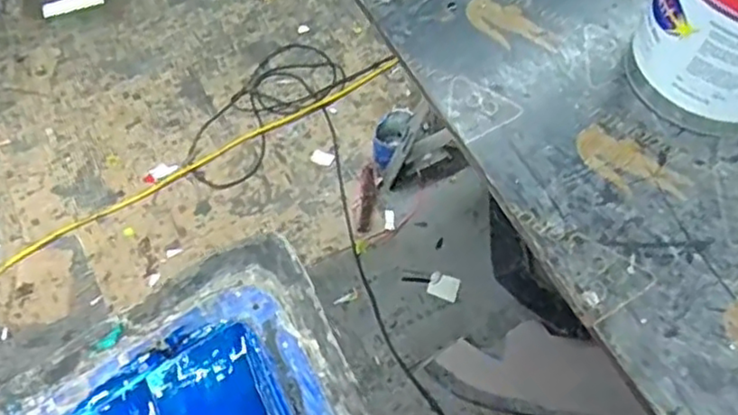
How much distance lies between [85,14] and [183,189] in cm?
71.6

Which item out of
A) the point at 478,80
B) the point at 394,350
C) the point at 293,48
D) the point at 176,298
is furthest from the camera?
the point at 293,48

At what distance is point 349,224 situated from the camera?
5.045ft

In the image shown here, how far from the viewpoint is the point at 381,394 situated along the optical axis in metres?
1.35

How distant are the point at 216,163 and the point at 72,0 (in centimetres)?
74.5

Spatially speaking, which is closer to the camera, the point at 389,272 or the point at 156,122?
the point at 389,272

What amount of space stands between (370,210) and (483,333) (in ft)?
1.26

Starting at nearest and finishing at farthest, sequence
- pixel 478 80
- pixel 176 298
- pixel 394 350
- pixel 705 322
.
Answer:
pixel 705 322 → pixel 176 298 → pixel 478 80 → pixel 394 350

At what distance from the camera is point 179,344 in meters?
0.56

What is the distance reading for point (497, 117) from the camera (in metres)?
0.64

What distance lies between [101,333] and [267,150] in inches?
43.80

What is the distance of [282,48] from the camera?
5.992ft

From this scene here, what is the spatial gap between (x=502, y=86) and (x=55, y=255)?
3.950 feet

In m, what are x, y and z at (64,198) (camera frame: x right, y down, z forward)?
(-0.733, -0.023, 1.558)

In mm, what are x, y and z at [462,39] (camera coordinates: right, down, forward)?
(99, -179, 689)

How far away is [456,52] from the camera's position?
0.68m

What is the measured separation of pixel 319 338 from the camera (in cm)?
58.3

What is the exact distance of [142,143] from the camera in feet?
5.42

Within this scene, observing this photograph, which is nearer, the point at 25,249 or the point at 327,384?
the point at 327,384

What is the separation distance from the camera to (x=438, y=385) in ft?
4.43

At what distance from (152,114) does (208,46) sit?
0.888 ft

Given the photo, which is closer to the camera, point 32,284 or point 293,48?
point 32,284

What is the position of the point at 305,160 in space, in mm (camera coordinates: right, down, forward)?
(-161, -120, 1641)
